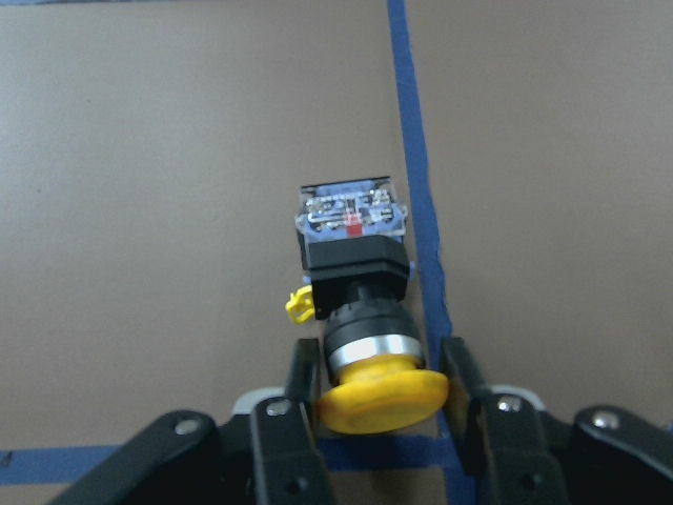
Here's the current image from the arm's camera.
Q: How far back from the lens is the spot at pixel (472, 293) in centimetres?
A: The depth is 18.0 centimeters.
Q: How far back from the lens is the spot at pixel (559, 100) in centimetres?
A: The depth is 23.0 centimeters.
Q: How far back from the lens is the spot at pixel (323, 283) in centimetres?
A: The depth is 14.8 centimeters.
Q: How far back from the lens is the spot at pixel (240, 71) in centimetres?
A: The depth is 24.0 centimeters.
